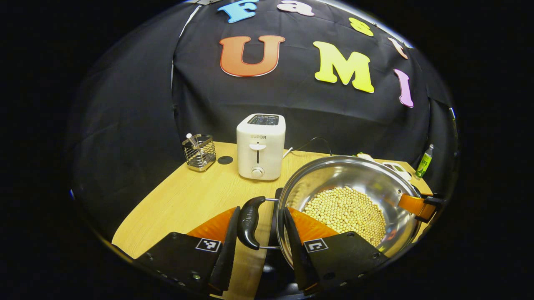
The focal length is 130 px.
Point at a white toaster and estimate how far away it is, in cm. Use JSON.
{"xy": [262, 127], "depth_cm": 29.0}
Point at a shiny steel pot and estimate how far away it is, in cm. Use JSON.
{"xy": [331, 172], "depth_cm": 21.5}
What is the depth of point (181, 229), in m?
0.17
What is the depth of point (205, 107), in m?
0.53
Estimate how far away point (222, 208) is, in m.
0.24
